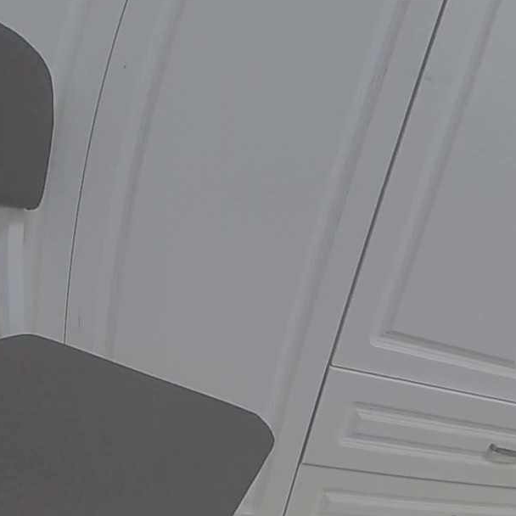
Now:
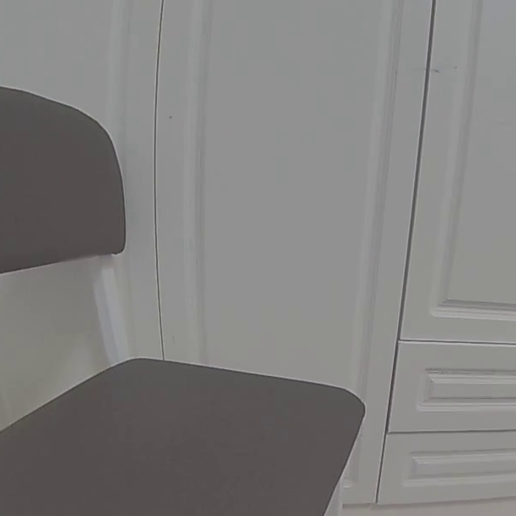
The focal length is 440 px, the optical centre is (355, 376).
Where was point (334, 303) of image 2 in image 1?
[265, 312]
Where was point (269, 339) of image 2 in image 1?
[185, 339]
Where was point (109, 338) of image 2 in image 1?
[5, 305]
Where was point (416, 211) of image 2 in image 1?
[375, 228]
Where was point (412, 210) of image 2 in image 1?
[370, 226]
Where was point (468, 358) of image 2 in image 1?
[402, 397]
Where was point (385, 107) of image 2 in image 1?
[365, 106]
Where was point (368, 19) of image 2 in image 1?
[368, 7]
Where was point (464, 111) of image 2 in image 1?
[450, 130]
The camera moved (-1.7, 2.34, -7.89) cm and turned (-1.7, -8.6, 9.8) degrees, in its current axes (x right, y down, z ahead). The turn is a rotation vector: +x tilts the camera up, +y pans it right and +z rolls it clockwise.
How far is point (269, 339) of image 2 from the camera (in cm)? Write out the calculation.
Same point in image 1: (185, 339)
Lens distortion: too large to triangulate
Depth by eye ≈ 72.6 cm
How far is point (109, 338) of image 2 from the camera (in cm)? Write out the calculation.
Same point in image 1: (5, 305)
Lens distortion: too large to triangulate
Depth by eye ≈ 61.1 cm
